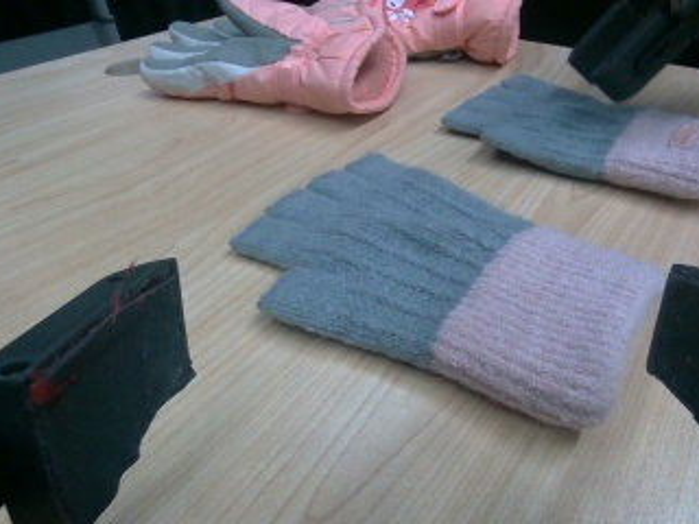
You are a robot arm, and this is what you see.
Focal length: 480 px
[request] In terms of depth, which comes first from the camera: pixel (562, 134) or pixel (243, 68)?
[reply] pixel (562, 134)
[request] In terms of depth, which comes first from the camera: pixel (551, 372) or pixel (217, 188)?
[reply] pixel (551, 372)
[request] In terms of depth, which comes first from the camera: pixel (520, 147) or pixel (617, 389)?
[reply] pixel (617, 389)
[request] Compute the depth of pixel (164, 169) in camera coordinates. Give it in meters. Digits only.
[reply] 0.274
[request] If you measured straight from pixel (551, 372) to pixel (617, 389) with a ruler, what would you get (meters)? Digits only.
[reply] 0.018
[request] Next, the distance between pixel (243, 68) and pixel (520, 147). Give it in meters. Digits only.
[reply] 0.191
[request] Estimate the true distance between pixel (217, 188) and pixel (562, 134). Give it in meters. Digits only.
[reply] 0.190
